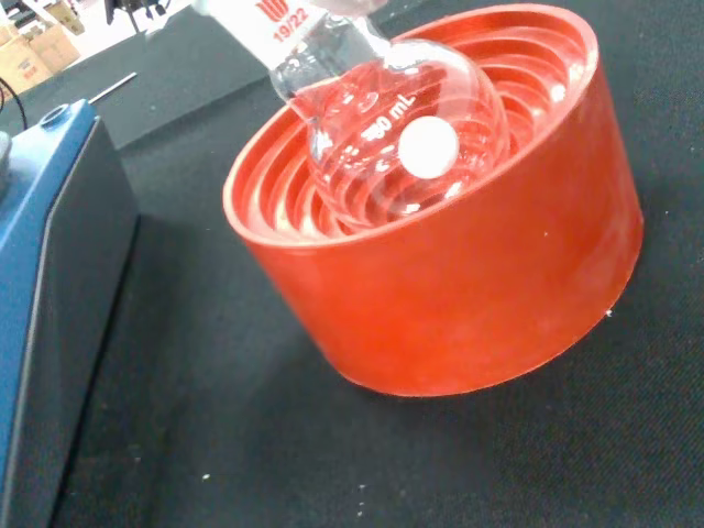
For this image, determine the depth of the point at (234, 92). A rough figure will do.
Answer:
It's 39 centimeters away.
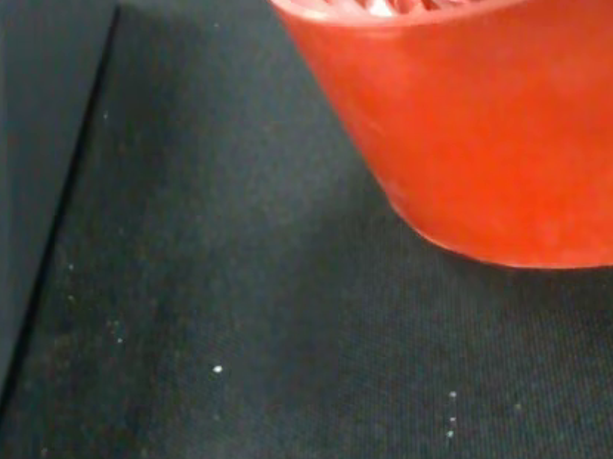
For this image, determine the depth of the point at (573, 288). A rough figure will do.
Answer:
It's 13 centimeters away.
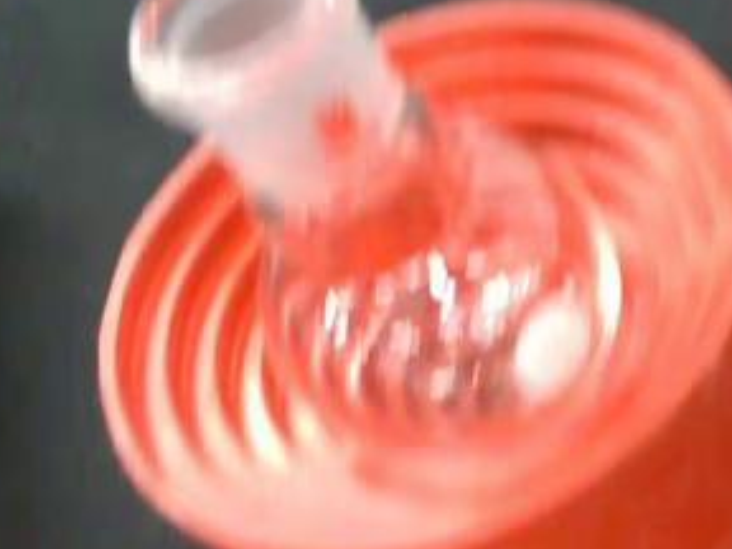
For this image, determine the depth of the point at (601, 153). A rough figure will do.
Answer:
It's 21 centimeters away.
